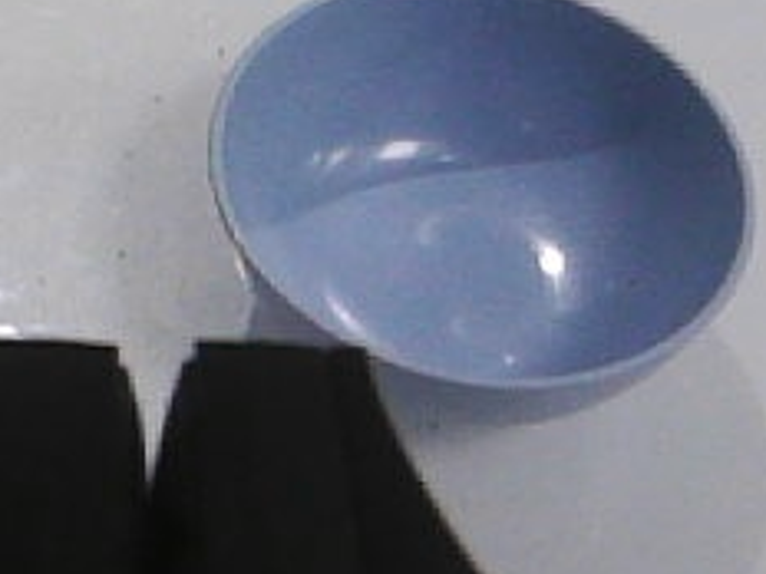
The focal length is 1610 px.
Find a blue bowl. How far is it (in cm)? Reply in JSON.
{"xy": [467, 173], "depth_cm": 46.6}
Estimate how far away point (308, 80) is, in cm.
45.0
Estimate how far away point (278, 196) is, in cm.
44.7
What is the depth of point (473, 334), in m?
0.434
